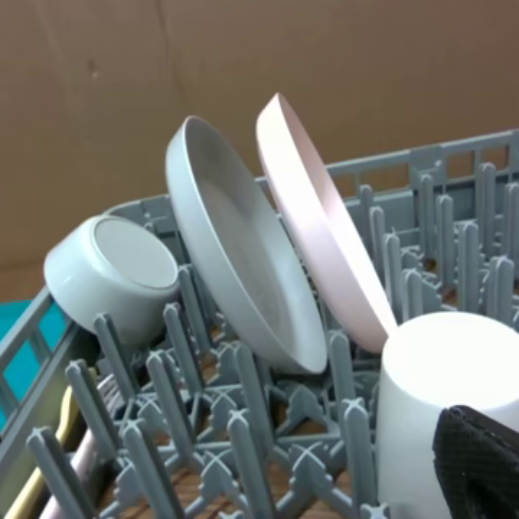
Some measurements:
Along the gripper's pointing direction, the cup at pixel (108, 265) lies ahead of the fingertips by 24.5cm.
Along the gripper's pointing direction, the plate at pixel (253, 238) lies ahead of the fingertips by 26.9cm.
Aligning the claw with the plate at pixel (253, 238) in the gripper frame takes 2.8cm right and 6.8cm down.
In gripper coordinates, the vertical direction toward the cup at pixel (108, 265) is down.
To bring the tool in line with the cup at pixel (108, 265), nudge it left.
